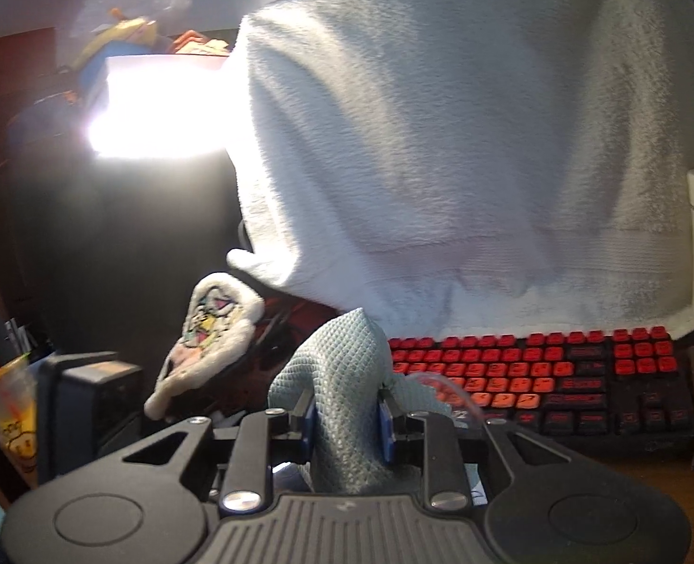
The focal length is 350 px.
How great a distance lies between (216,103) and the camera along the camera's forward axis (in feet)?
1.481

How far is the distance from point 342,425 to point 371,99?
287mm

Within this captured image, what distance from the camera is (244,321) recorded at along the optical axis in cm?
32.2

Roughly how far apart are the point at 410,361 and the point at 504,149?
8.32 inches

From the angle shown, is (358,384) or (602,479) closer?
(602,479)

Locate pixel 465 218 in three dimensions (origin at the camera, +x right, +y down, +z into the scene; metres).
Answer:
(0.109, -0.060, 0.310)

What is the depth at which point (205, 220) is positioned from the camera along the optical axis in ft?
1.536

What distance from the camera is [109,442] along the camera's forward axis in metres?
0.125

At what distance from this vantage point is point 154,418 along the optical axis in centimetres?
30.2

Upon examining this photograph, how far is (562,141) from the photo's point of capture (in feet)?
0.801

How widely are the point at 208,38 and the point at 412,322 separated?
1.796 ft

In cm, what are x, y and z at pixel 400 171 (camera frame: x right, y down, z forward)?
(5.0, -10.4, 31.7)

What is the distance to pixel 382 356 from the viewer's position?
13.4cm

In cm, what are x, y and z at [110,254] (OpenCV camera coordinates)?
(-30.0, -4.2, 37.5)

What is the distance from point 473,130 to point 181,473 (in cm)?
30.8

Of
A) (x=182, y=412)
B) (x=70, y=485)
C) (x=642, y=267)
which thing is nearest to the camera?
(x=70, y=485)

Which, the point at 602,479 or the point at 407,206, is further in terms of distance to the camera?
the point at 407,206

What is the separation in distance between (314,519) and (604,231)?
12.71 inches

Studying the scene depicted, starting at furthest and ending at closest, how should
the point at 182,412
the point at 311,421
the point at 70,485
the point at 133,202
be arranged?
1. the point at 133,202
2. the point at 182,412
3. the point at 311,421
4. the point at 70,485

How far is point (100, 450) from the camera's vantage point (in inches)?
4.39

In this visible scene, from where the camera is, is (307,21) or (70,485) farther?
(307,21)

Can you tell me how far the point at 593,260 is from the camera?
0.881ft

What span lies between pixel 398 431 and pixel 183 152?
1.593 ft
